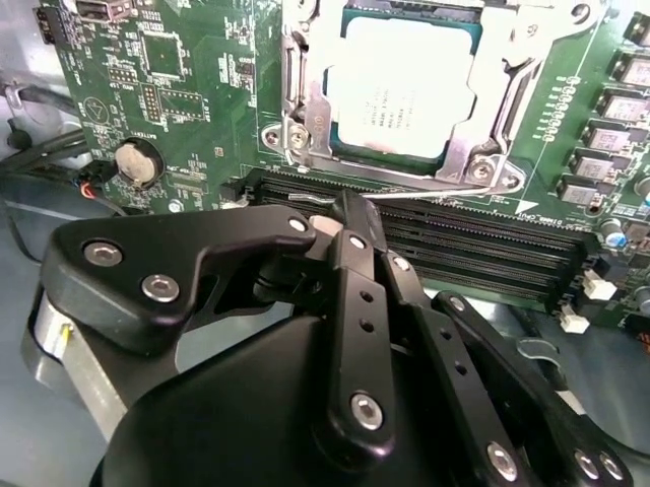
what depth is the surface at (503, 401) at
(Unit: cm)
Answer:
approximately 10.1 cm
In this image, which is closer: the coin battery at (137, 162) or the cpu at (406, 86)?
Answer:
the cpu
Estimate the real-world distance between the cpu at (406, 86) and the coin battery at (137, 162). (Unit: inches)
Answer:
approximately 5.0 in
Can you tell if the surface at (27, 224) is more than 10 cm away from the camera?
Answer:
yes
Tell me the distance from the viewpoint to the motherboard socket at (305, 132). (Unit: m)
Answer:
approximately 0.154 m
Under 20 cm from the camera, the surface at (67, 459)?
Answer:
yes
